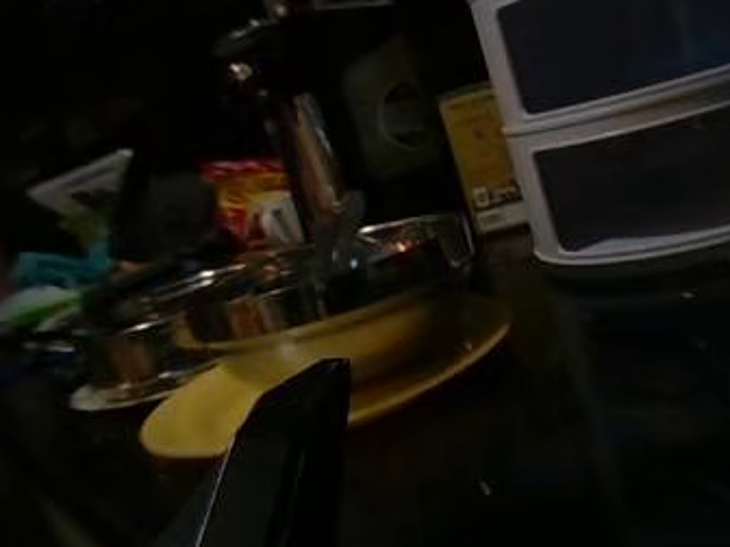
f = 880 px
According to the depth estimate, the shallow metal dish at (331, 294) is 43.5 cm from the camera.
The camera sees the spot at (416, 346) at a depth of 45.7 cm.
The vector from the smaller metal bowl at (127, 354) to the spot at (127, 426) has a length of 6.2 cm.
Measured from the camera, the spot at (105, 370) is 66.2 cm away.
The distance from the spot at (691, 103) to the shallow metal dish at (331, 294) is 25.5 cm.
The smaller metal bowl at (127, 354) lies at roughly 64.8 cm from the camera.
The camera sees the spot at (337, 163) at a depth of 83.6 cm.
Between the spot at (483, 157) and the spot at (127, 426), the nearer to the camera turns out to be the spot at (127, 426).
